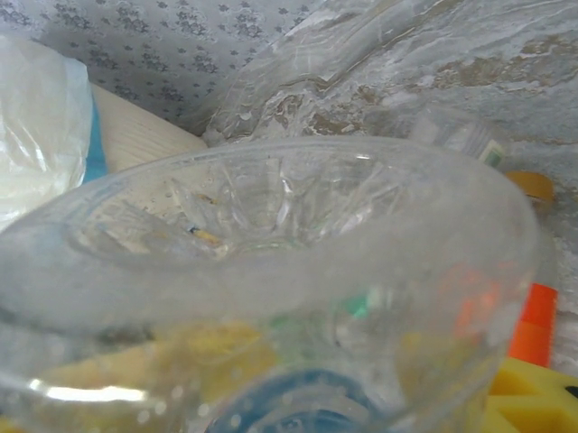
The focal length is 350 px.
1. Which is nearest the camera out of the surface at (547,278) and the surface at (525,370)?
The surface at (525,370).
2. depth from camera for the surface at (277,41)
538 millimetres.
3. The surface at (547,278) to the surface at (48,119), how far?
488 millimetres.
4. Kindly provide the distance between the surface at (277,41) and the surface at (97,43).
295 millimetres.
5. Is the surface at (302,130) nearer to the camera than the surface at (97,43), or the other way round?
The surface at (302,130).
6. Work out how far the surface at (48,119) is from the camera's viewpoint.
383 millimetres.
